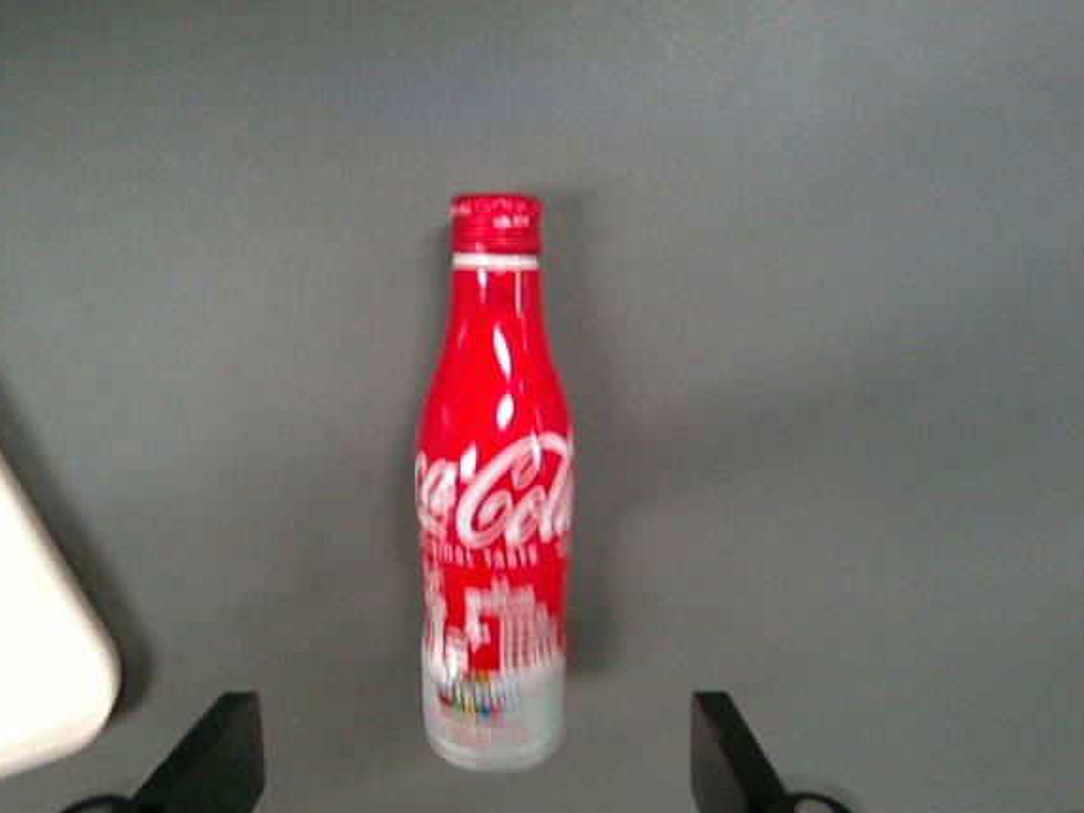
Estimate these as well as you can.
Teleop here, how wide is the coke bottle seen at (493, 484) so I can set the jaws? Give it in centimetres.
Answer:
Just about 4.8 centimetres.
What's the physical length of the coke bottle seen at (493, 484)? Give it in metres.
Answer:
About 0.181 metres, I think.
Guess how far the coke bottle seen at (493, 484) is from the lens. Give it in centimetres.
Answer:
The camera is 21.1 centimetres from the coke bottle seen at (493, 484).
